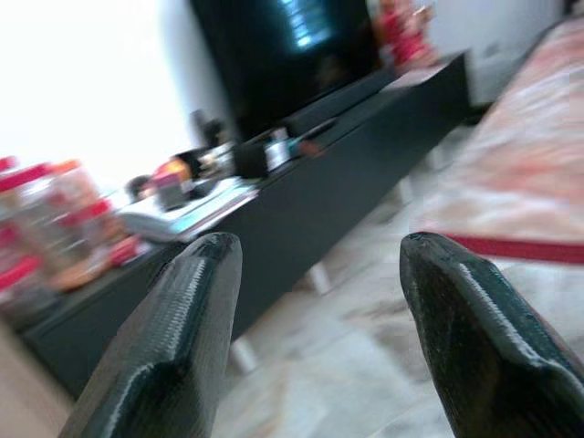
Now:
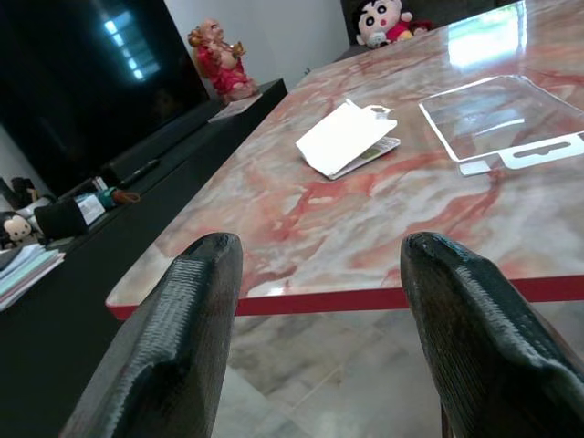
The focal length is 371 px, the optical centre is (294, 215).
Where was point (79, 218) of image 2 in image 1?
[265, 163]
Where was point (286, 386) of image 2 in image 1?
hidden
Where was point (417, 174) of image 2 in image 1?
out of view
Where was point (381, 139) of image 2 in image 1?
out of view
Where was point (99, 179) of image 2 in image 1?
[281, 129]
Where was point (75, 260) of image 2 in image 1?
[259, 200]
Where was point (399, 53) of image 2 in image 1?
out of view
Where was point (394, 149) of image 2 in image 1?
out of view
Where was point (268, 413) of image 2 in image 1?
[420, 401]
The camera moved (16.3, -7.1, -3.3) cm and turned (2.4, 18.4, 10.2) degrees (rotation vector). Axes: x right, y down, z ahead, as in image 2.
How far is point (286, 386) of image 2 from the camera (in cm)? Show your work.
Match in image 1: hidden, so can't triangulate
Depth ≈ 103.4 cm
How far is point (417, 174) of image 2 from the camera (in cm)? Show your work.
Match in image 1: out of view, so can't triangulate
Depth ≈ 32.1 cm
